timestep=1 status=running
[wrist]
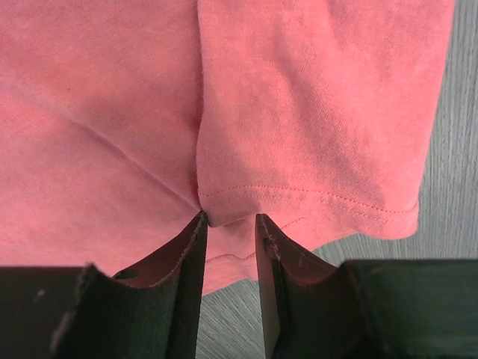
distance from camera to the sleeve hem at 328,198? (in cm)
14.3 centimeters.
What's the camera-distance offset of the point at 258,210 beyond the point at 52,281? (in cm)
11.0 centimeters.
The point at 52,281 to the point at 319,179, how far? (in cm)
12.1 centimeters.
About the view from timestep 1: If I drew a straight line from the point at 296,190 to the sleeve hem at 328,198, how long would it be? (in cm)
1.8 centimeters.
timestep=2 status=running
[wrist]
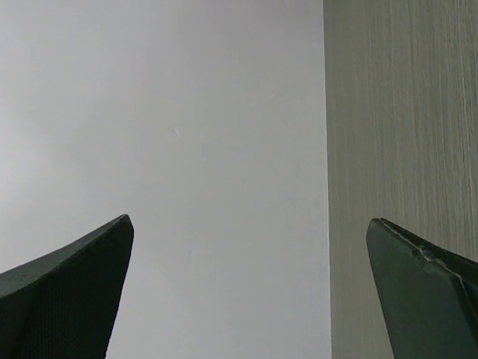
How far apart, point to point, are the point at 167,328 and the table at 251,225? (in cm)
17.5 centimeters.
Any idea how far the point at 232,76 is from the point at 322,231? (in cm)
25.4 centimeters.
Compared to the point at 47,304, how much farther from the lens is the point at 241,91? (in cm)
46.0 centimeters.
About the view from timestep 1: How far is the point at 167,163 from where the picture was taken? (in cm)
13.1 centimeters.
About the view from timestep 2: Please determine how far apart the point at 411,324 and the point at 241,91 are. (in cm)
47.5 centimeters.
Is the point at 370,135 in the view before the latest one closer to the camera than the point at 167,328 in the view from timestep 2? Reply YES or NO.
YES.
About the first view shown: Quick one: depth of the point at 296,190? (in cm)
14.0 centimeters.
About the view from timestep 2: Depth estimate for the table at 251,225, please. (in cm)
54.2 centimeters.
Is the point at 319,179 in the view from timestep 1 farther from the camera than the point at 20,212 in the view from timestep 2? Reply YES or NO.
NO.
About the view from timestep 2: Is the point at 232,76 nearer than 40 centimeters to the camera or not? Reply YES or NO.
NO.
